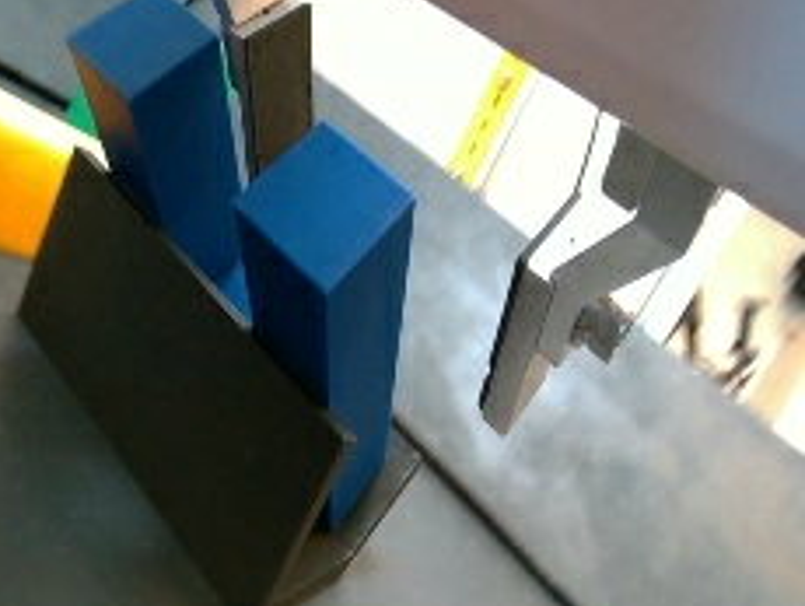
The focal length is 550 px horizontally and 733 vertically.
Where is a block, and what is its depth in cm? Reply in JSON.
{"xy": [327, 232], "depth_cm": 12.0}
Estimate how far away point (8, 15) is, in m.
0.41
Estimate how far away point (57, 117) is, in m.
0.42
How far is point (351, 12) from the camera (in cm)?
67.4
